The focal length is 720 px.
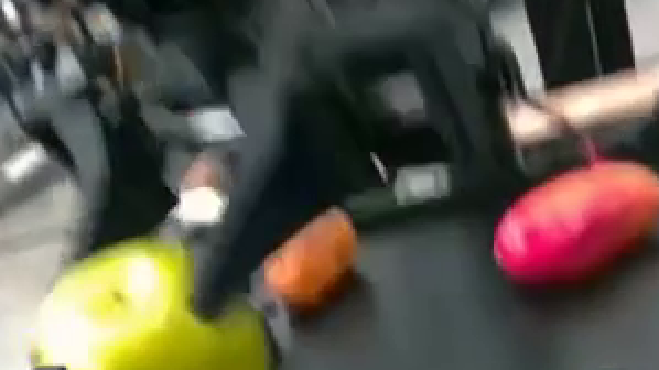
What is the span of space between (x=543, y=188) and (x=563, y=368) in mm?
225

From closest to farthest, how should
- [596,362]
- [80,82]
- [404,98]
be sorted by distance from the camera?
[404,98] < [80,82] < [596,362]

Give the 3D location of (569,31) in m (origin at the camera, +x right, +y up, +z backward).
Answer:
(0.316, 0.199, -1.007)

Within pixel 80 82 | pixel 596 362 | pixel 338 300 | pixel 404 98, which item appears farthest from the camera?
pixel 338 300

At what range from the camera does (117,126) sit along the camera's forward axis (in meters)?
0.278

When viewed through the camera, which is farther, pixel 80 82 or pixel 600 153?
pixel 600 153

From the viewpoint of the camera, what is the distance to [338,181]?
237 mm

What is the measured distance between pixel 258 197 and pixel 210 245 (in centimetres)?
2.1

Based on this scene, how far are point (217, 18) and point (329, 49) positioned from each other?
0.166ft

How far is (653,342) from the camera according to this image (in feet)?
1.438

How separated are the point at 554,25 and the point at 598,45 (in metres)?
0.071

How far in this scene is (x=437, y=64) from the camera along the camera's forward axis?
212mm

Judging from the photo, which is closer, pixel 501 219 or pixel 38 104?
pixel 38 104

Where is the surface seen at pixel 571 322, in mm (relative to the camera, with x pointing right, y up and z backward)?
(160, -92, -478)

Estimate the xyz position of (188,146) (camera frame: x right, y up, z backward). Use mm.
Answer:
(-55, 15, -276)

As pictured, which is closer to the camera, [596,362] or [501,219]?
[596,362]

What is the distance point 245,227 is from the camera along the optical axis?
0.217m

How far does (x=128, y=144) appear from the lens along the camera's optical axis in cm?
28.0

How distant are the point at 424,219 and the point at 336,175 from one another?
440 millimetres

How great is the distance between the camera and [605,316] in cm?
47.4

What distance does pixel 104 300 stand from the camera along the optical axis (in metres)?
0.214

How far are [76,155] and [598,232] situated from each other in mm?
368

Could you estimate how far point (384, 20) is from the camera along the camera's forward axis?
219mm
